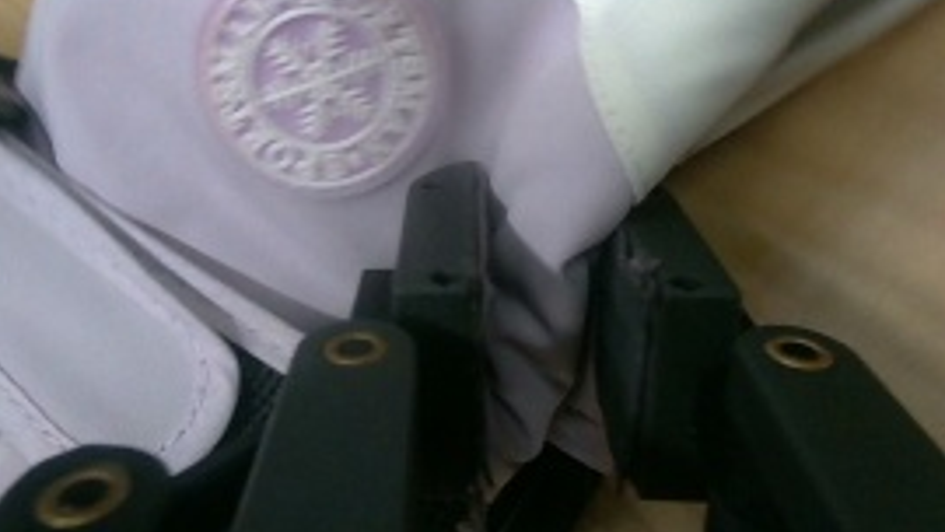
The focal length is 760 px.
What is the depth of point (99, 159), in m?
0.096
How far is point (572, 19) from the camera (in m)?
0.090
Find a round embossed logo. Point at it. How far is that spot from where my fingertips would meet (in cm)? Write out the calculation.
Where the fingertips would meet: pixel (517, 243), depth: about 11.2 cm
Round embossed logo: pixel (316, 50), depth: about 9.0 cm
Forward = object depth - fingertip depth = 9.0 - 11.2 = -2.2 cm
Right of the fingertips: about -2.5 cm
Down from the fingertips: about -2.4 cm
Distance = sqrt(forward^2 + right^2 + down^2) = sqrt((-2.2)^2 + (-2.5)^2 + (-2.4)^2) = 4.1 cm
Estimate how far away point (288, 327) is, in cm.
9.2
